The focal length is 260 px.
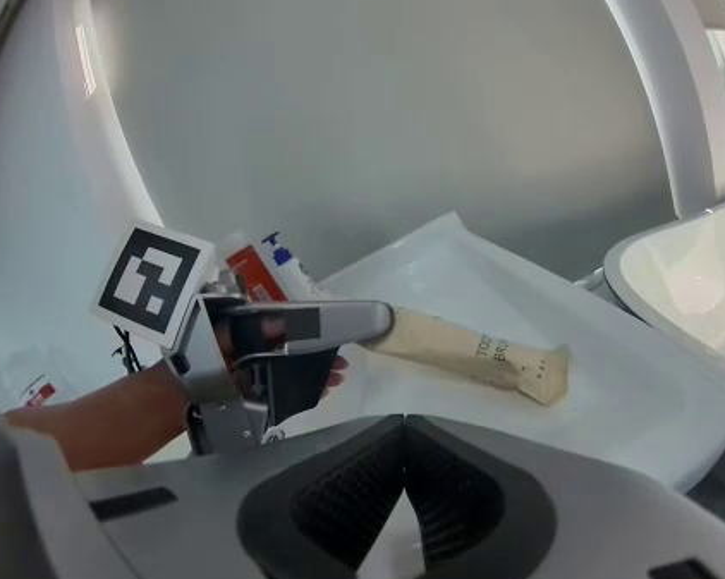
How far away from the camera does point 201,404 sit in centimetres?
14.0

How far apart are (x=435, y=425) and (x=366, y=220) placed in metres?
0.594

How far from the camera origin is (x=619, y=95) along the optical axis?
1.312 feet

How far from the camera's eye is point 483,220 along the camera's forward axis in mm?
599

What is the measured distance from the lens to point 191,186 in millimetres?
671

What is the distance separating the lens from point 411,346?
0.609 ft

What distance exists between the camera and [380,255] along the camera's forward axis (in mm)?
540

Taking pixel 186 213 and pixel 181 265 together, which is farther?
pixel 186 213

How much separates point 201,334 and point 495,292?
279 mm

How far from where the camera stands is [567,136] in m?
0.482

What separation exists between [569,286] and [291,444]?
0.821 feet

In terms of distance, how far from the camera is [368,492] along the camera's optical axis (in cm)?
8.2

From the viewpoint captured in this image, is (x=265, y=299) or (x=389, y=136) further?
(x=389, y=136)

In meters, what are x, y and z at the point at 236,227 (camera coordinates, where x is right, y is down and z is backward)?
(-0.352, -0.166, -0.695)

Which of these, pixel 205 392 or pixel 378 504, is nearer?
pixel 378 504

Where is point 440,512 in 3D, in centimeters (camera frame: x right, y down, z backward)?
(2.6, 8.5, -7.8)

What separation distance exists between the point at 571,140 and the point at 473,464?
0.797 meters

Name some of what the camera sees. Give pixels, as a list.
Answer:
- tube (469,349)
